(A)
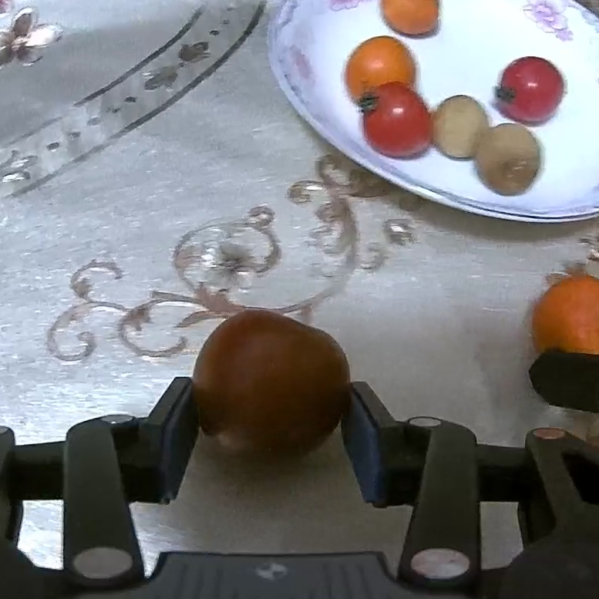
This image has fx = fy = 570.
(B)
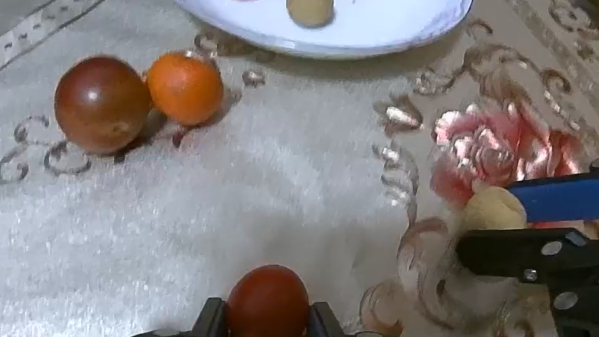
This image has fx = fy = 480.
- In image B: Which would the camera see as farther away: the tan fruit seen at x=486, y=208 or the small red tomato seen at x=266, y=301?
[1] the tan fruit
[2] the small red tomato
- 1
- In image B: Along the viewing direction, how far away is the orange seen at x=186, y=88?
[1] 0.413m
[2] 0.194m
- 2
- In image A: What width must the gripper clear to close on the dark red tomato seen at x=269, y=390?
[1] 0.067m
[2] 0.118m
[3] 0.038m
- 3
